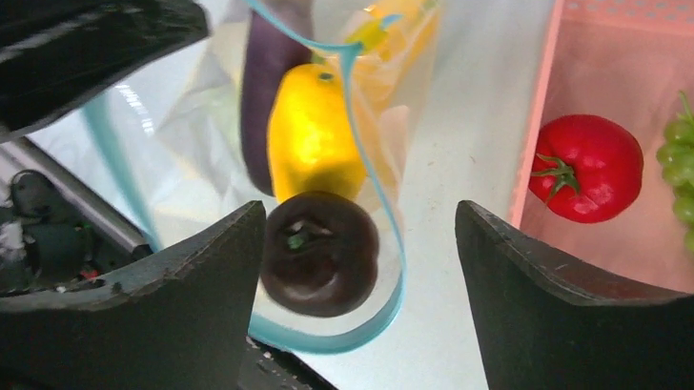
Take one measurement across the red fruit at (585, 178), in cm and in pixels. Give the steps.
Real size ≈ 7.9 cm
Edge pixels: (576, 222), (599, 117)
Size in the image = √((599 - 576)² + (222 - 117)²) = 107 px
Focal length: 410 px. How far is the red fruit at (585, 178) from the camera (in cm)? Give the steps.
Depth = focal length × real size / size in the image = 410 × 7.9 / 107 = 30.3 cm
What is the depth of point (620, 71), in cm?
35.0
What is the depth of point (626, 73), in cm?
34.9
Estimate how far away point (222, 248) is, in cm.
10.4
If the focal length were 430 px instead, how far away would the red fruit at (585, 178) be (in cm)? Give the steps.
Depth = focal length × real size / size in the image = 430 × 7.9 / 107 = 31.7 cm
